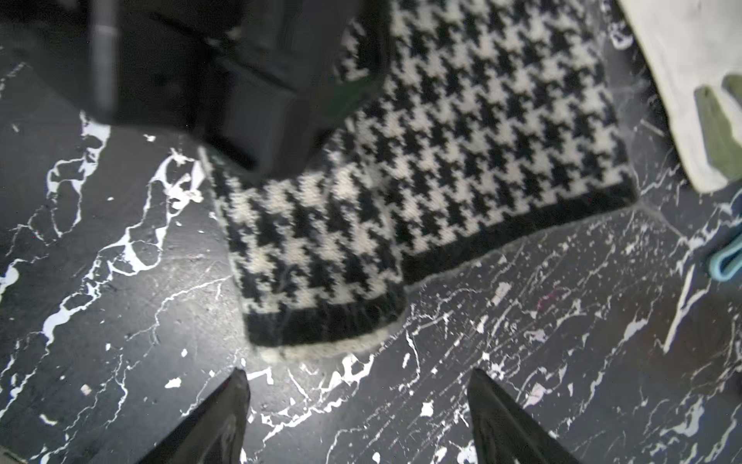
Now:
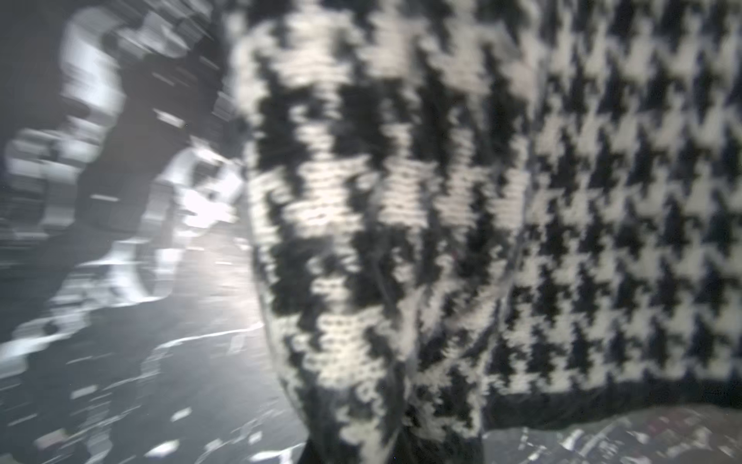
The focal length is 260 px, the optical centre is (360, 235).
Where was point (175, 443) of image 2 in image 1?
[181, 377]
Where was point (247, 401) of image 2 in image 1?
[232, 333]
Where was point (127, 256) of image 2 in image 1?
[128, 238]
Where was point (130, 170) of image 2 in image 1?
[123, 176]
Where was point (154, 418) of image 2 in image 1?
[162, 360]
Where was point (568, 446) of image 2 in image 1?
[482, 328]
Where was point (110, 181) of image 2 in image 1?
[110, 186]
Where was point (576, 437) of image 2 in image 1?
[486, 321]
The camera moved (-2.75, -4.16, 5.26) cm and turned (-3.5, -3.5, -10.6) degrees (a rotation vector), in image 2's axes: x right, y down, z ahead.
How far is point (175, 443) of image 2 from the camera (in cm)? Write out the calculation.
Same point in image 1: (181, 377)
Lens distortion: small, but non-square pixels can throw off triangulation
Depth ≈ 12.8 cm
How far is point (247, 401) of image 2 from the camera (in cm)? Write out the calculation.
Same point in image 1: (232, 333)
Lens distortion: small, but non-square pixels can throw off triangulation
Depth ≈ 12.8 cm
